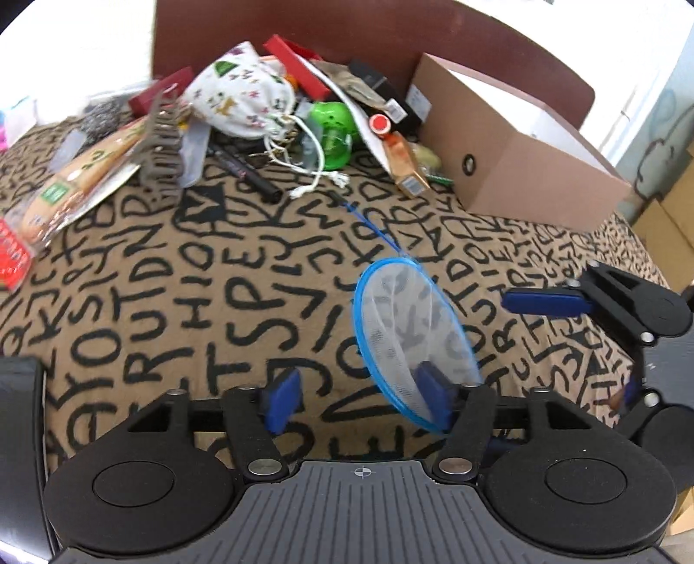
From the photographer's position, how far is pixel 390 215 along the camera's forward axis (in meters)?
0.306

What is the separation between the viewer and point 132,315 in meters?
0.172

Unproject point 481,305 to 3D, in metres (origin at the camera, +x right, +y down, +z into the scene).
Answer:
(0.105, 0.009, 0.265)

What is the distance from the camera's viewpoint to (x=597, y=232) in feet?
1.575

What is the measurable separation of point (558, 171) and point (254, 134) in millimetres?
341

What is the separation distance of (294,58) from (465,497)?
38.8cm

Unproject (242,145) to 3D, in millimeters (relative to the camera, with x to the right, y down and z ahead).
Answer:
(-121, -154, 292)

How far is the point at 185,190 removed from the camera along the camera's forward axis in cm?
25.3

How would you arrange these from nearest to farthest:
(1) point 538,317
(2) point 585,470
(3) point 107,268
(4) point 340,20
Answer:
1. (2) point 585,470
2. (3) point 107,268
3. (1) point 538,317
4. (4) point 340,20

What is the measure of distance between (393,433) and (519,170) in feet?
0.981

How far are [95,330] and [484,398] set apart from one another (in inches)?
8.62

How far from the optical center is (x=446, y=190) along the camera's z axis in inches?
14.89

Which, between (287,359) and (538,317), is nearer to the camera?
(287,359)

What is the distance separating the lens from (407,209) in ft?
1.059

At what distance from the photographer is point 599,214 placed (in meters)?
0.409

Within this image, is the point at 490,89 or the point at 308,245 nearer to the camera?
the point at 308,245

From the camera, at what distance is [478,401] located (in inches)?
3.61

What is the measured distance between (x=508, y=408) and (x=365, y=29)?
0.514 m

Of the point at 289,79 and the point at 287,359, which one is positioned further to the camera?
the point at 289,79

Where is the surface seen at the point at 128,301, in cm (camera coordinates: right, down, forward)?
(-15.5, 0.5, 17.7)

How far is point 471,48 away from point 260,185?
448 millimetres

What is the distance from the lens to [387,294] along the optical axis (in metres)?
0.157

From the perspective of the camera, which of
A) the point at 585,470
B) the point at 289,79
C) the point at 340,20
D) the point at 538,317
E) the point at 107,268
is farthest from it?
the point at 340,20
